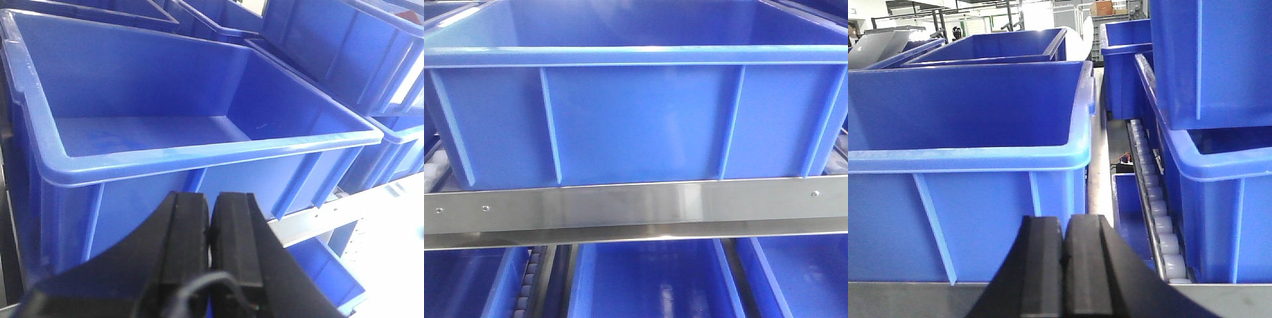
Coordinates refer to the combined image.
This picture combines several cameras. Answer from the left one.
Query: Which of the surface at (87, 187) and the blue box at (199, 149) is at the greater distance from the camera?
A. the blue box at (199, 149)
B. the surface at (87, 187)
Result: A.
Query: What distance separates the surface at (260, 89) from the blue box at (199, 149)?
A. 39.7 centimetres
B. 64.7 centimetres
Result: A.
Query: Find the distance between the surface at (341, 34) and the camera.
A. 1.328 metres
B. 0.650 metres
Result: B.
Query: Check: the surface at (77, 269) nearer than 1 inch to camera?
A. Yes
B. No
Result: B.
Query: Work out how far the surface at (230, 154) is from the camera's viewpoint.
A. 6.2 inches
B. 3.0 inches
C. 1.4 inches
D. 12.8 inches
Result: D.
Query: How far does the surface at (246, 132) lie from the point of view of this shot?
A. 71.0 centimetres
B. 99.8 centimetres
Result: A.
